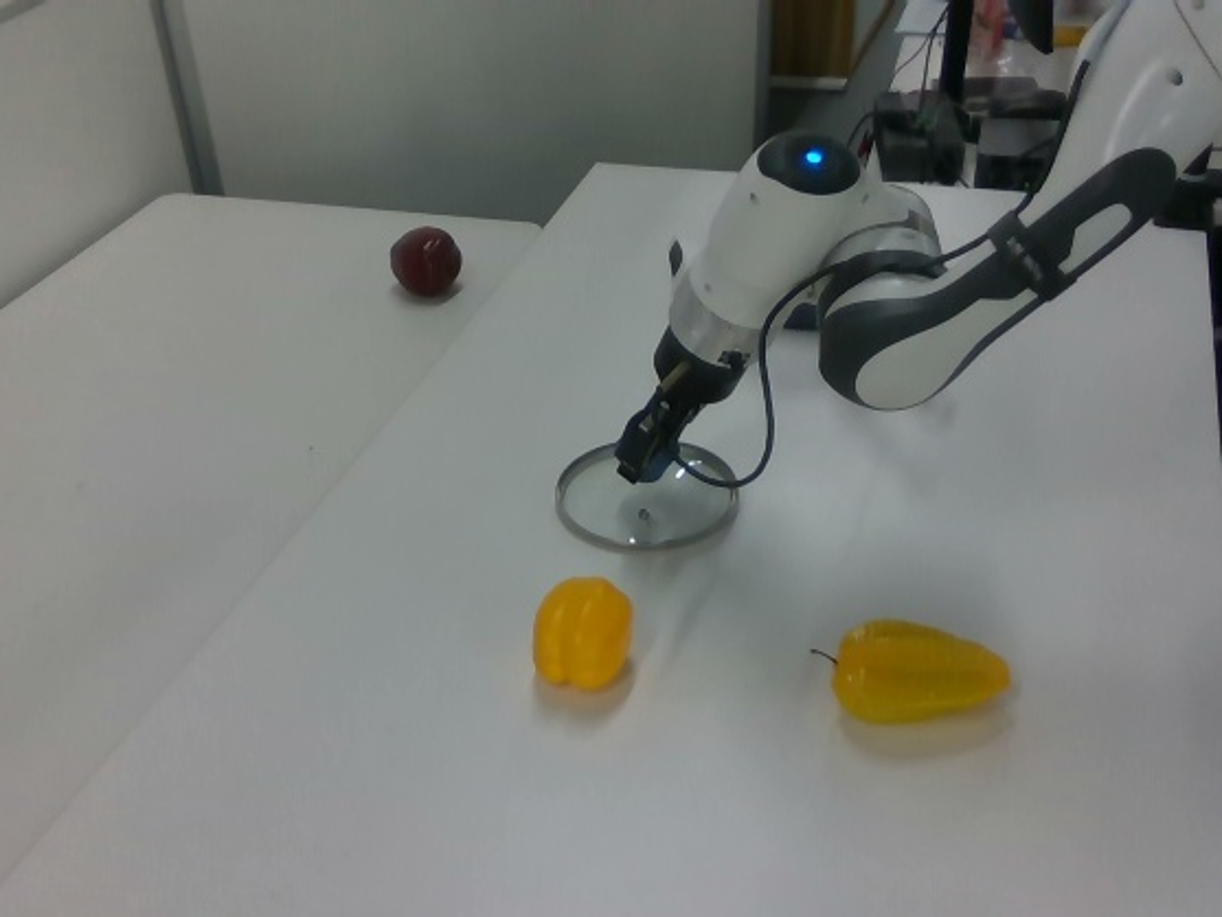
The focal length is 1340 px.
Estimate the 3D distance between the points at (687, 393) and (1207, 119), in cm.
41.4
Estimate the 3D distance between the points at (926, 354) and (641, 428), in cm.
25.8
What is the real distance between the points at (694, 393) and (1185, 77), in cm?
41.2
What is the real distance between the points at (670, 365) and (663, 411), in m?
0.045
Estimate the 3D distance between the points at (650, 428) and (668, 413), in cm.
2.2
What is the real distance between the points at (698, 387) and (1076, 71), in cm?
35.4
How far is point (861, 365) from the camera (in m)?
0.932
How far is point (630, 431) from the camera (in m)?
1.107
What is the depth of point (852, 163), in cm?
93.5
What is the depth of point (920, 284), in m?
0.924
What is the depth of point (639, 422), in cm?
110.1
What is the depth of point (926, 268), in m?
0.945
